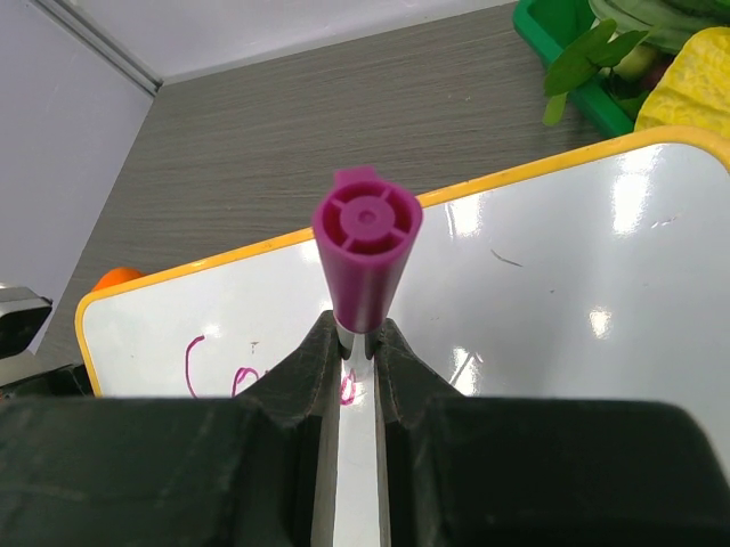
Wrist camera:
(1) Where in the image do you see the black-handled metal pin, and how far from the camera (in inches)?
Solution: can't see any black-handled metal pin
